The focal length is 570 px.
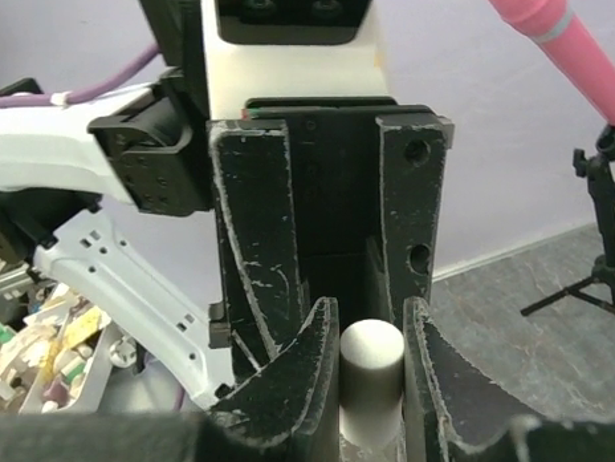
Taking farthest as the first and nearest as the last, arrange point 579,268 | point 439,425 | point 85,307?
point 85,307, point 579,268, point 439,425

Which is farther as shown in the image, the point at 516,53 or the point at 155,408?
the point at 155,408

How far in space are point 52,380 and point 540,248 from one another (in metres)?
0.705

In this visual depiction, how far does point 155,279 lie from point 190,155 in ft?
0.826

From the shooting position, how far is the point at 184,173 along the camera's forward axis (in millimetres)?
290

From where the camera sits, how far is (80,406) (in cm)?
78.2

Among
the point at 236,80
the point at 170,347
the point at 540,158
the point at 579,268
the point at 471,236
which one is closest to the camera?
the point at 236,80

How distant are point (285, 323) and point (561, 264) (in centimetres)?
59.9

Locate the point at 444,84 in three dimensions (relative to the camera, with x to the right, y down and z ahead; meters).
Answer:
(0.171, -0.181, 0.698)

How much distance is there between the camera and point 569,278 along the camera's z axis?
2.131 ft

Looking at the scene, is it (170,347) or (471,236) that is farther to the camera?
(471,236)

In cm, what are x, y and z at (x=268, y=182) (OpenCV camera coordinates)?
(-1.0, -1.4, 16.7)

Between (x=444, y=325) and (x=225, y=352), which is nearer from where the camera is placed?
(x=225, y=352)

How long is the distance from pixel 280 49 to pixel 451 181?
2.050ft

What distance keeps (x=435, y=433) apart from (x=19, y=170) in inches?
16.55

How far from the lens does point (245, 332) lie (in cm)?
19.8

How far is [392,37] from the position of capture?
67.0cm

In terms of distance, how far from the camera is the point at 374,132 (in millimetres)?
179

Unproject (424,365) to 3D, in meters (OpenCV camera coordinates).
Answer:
(0.020, 0.023, 0.094)

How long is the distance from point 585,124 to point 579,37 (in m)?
0.359

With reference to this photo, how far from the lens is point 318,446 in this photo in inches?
2.64

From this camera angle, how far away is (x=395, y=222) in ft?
0.570

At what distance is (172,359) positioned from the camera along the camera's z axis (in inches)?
19.83
